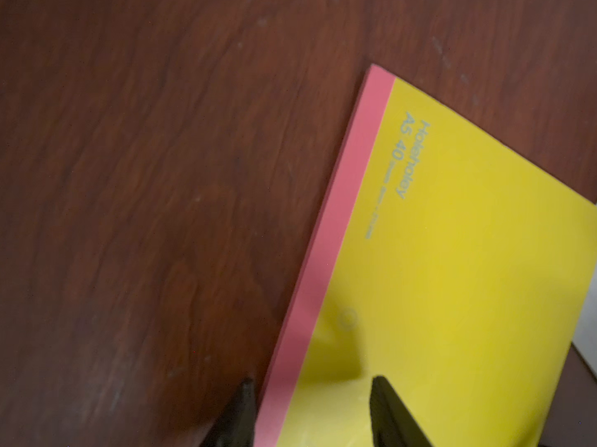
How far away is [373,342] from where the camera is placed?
10.6 cm

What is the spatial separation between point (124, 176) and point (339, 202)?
0.220ft

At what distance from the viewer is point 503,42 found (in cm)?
11.7

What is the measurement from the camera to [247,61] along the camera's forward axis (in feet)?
0.298

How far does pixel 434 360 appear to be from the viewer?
4.46 inches

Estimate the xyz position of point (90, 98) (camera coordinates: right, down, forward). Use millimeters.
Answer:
(-57, -32, 81)

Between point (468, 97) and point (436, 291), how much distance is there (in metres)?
0.078

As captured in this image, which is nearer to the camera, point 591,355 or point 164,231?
point 164,231

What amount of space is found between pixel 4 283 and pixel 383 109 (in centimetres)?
12.4

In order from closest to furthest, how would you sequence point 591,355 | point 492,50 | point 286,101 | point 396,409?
point 396,409
point 286,101
point 492,50
point 591,355

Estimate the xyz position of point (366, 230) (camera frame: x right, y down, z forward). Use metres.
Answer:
(0.026, 0.002, 0.103)

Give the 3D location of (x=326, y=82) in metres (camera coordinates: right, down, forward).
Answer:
(0.010, -0.046, 0.098)

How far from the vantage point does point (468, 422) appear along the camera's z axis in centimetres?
12.3

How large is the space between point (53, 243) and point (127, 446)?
0.063m

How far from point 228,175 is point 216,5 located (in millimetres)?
48

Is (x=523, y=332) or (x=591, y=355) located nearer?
(x=523, y=332)

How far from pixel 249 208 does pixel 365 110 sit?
0.053 metres

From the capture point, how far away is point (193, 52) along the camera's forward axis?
0.285 feet

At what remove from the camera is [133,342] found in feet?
0.291

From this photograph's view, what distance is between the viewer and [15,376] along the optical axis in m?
0.082

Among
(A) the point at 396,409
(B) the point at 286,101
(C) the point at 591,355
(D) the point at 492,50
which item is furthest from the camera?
(C) the point at 591,355

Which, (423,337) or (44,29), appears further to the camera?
(423,337)

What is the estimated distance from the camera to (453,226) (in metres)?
0.111
